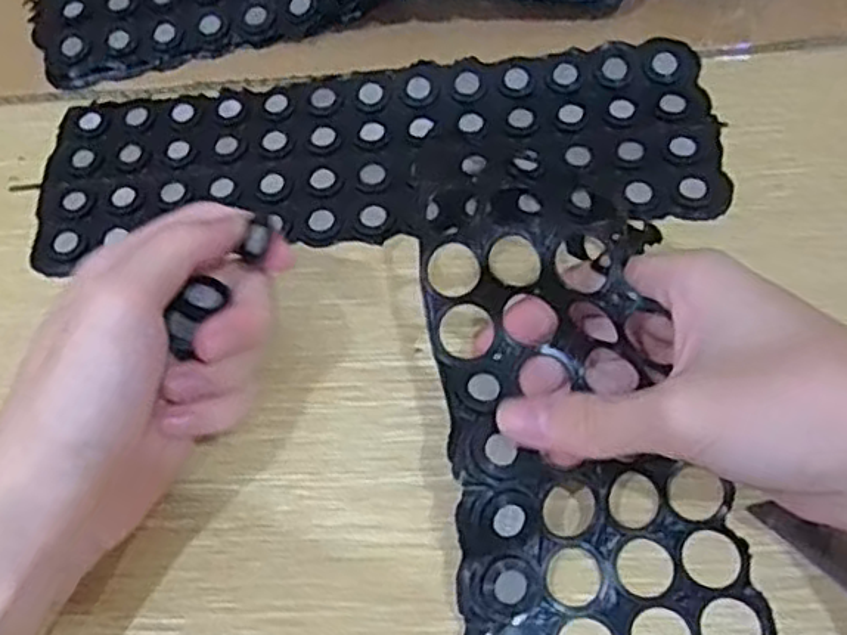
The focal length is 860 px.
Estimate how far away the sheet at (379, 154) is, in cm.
38.4
